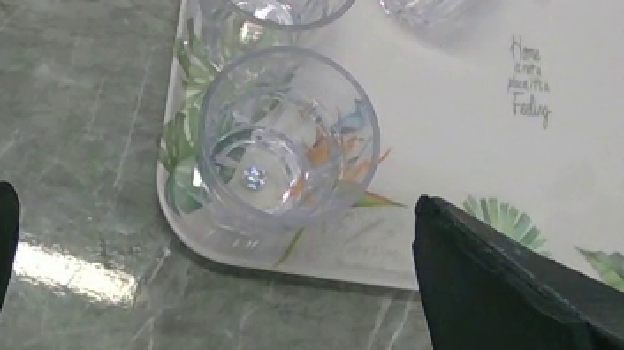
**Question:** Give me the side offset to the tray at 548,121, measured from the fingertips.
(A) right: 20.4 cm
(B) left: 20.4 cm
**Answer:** A

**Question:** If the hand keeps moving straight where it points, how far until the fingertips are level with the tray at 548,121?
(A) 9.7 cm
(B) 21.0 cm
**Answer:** B

